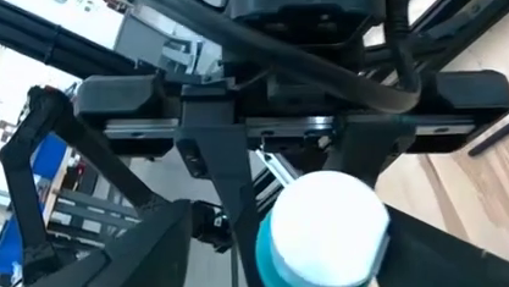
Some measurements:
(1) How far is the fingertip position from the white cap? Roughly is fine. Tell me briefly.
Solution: I'd put it at 2 centimeters.
